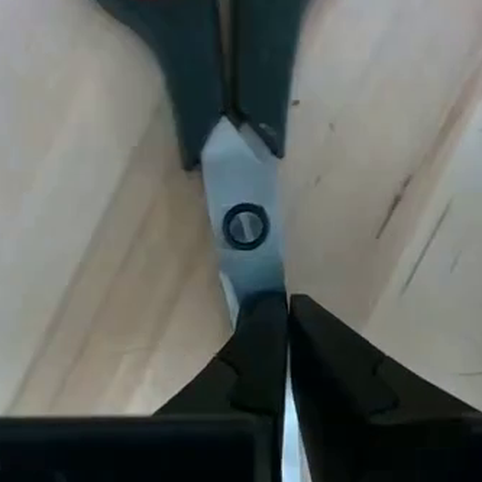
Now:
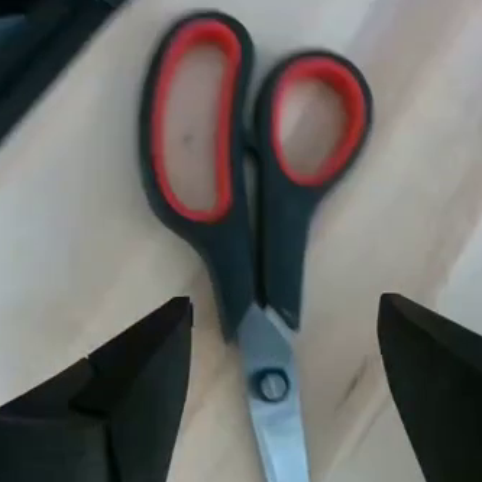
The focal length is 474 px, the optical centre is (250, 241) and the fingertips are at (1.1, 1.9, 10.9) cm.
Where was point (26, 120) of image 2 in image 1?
out of view
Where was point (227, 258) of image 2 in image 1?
[187, 52]
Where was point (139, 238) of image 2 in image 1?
[86, 46]
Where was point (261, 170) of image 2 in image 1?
out of view
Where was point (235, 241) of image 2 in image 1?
[198, 28]
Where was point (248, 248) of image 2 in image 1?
[215, 39]
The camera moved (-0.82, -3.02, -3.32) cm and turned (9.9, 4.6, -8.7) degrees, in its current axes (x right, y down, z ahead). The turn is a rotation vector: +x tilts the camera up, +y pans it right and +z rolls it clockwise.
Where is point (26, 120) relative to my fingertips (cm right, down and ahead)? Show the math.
Same point in image 1: out of view, so can't triangulate
Estimated depth: about 14.3 cm
Right of the camera = (x - centre x) * depth / focal length = (26 - 250) * 14.3 / 474 = -6.8 cm
Down from the camera = (y - centre y) * depth / focal length = (120 - 241) * 14.3 / 474 = -3.7 cm
From the fingertips = (right, down, depth) - fingertips = (-6.8, -3.7, 14.3) - (1.1, 1.9, 10.9) = (-7.9, -5.6, 3.4) cm
Would the fingertips close on that exact spot? no
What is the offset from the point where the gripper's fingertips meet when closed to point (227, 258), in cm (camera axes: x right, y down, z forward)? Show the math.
Same point in image 1: (187, 52)
Lens distortion: small
With the camera's turn undone = (187, 52) rotated by (-9.9, -4.6, 8.7) degrees = (174, 130)
Parallax in y = 130 - 258 = -128 px
Pixels from centre = 130 - 241 = -111 px
Depth = (focal length * move down - pixels from centre * move ahead) / parallax = (474 * (-3.02) - (-111) * (-3.32)) / (-128) = (-1431.48 - 368.52) / (-128) = -1800 / (-128) = 14.1 cm
Right of the camera = (x - centre x) * depth / focal length = (227 - 250) * 14.1 / 474 = -0.7 cm
Down from the camera = (y - centre y) * depth / focal length = (258 - 241) * 14.1 / 474 = 0.5 cm
From the fingertips = (right, down, depth) - fingertips = (-0.7, 0.5, 14.1) - (1.1, 1.9, 10.9) = (-1.8, -1.4, 3.2) cm
Would the fingertips close on that exact spot? no
